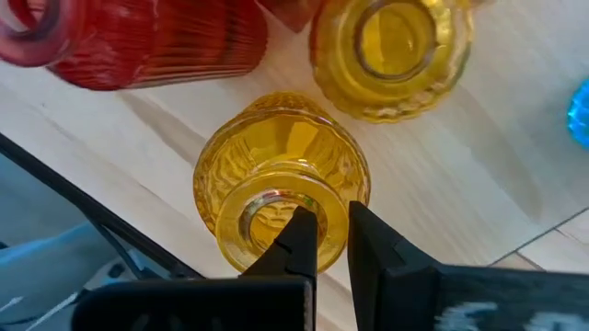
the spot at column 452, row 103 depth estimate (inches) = 7.2
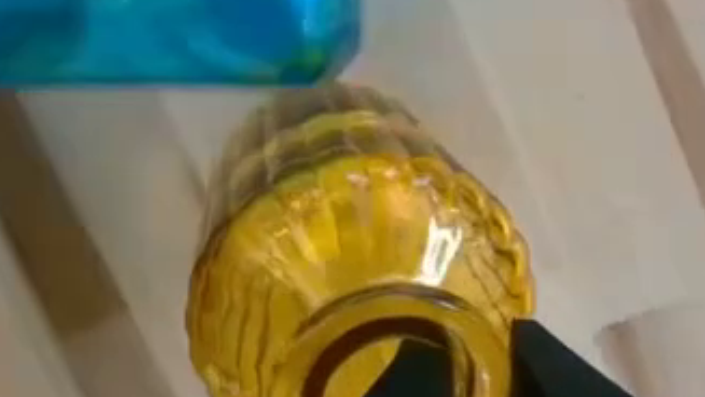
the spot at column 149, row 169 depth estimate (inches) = 8.9
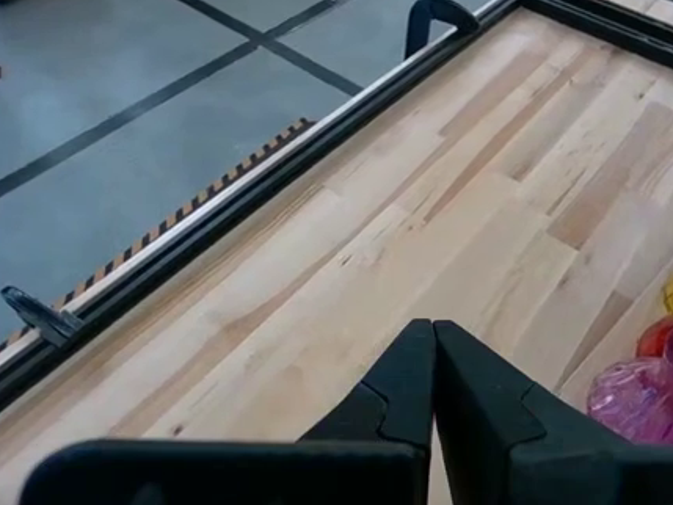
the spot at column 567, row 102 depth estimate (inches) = 24.1
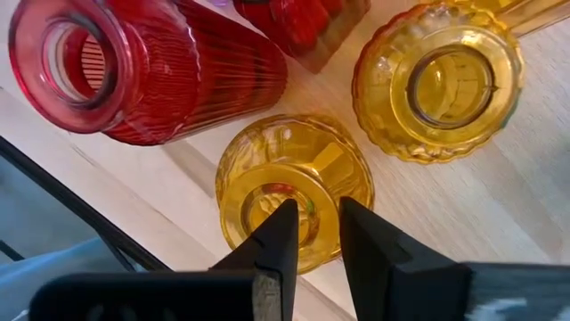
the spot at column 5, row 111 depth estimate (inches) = 12.0
